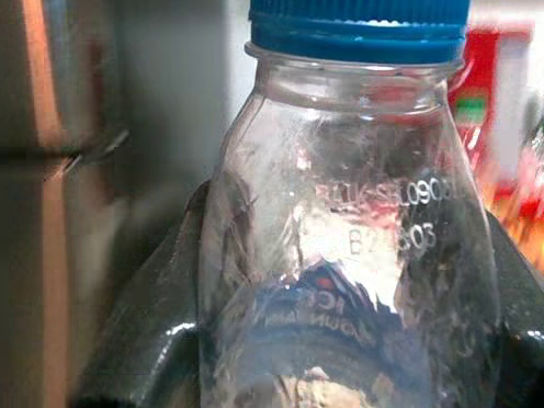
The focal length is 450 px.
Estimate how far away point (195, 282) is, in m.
0.066
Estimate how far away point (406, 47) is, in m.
0.061
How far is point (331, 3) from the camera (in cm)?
6.0
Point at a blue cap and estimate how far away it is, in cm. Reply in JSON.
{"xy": [393, 10], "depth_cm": 6.0}
